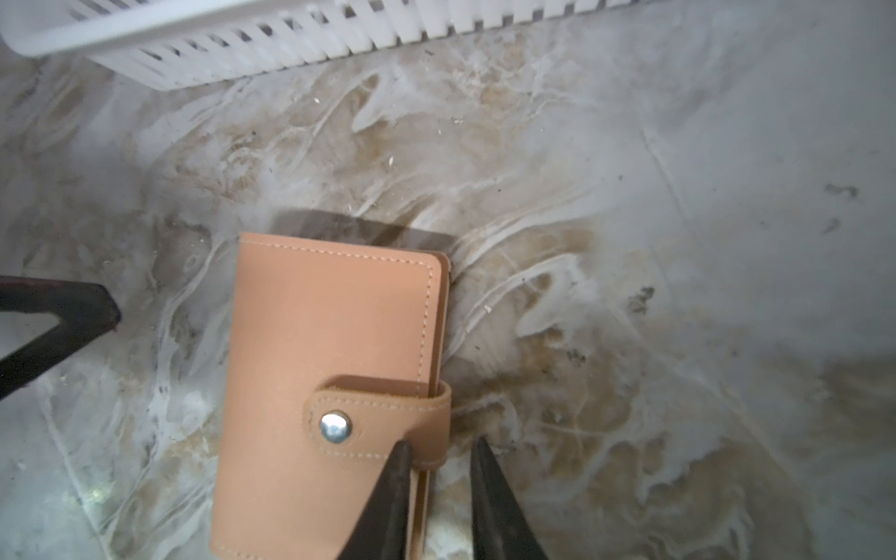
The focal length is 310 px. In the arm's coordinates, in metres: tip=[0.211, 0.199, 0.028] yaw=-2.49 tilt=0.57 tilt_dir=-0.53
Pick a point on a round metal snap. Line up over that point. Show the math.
Round metal snap: at (334, 426)
Where the gripper would land: (443, 457)
Offset right in the picture ≈ -0.033 m
Offset up in the picture ≈ 0.008 m
Picture right, in the arm's axes = (cos(yaw), sin(yaw)) = (cos(-2.49), sin(-2.49)) = (-0.795, -0.606)
Picture up, in the arm's axes = (-sin(yaw), cos(yaw)) = (0.606, -0.795)
Move = offset right · picture right + offset up · picture up = -0.033 · (-0.795, -0.606) + 0.008 · (0.606, -0.795) = (0.031, 0.014) m
Goal = tip + move = (0.211, 0.199) + (0.031, 0.014) = (0.242, 0.213) m
Distance to move = √(0.031² + 0.014²) = 0.034 m
Lined up to begin with (within 0.02 m)? 0.034 ≥ 0.02, so no
